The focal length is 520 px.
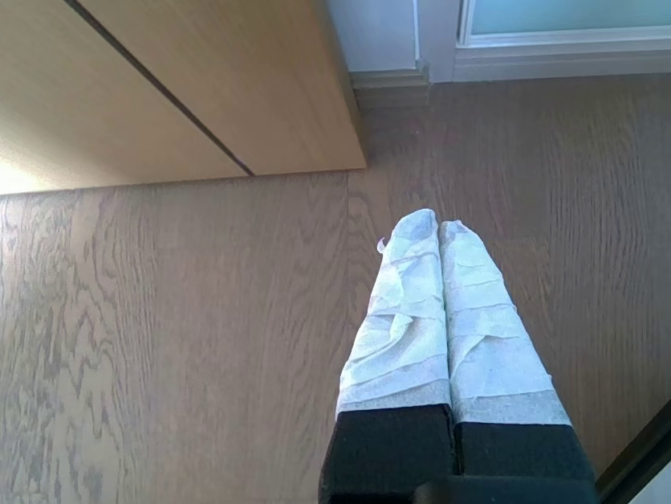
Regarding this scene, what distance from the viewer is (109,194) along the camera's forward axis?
0.76 m

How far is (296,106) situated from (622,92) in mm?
469

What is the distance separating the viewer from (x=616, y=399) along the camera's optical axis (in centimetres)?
62.6

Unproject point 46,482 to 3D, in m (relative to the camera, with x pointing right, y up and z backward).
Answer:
(-0.372, -0.299, -0.713)

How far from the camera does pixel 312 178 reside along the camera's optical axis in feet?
2.41

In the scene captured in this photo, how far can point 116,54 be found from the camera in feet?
1.44

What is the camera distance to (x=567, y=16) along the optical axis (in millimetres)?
604

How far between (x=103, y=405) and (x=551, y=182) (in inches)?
26.12

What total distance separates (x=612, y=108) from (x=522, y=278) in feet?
0.88

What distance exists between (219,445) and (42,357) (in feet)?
0.90

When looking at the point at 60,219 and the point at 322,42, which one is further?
the point at 60,219

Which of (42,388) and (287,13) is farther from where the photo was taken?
(42,388)

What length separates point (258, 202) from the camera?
29.07 inches

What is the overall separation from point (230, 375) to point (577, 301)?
459 mm

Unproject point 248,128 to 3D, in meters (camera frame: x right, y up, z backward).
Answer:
(-0.093, 0.133, -0.579)

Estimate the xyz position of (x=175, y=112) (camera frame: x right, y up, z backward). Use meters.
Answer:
(-0.157, 0.138, -0.536)

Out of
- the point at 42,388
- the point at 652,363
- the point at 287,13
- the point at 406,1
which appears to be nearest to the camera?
the point at 287,13

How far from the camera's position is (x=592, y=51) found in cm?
65.3

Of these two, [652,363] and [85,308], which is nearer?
[652,363]

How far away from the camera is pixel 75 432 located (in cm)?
71.6

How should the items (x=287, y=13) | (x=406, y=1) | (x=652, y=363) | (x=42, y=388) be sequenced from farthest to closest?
1. (x=42, y=388)
2. (x=652, y=363)
3. (x=406, y=1)
4. (x=287, y=13)

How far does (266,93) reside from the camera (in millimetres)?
502

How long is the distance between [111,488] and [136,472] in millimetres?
38
